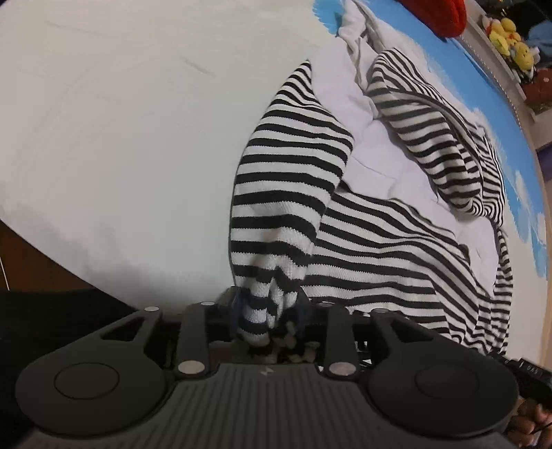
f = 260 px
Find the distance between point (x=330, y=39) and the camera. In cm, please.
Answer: 26.8 centimeters
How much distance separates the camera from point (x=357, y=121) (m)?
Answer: 0.236 meters
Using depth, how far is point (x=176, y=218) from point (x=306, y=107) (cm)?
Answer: 14.5 centimeters
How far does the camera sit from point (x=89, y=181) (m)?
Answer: 0.147 meters
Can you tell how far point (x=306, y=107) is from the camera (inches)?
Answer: 8.2 inches
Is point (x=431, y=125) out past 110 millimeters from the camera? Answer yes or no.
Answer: yes
